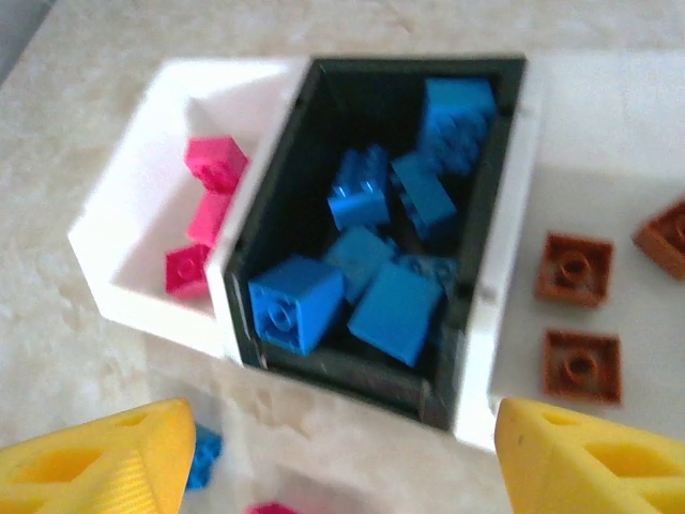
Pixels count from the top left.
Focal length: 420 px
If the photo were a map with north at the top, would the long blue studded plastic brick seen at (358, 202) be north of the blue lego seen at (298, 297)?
Yes.
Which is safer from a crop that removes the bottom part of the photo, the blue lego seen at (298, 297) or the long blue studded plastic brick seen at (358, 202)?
The long blue studded plastic brick.
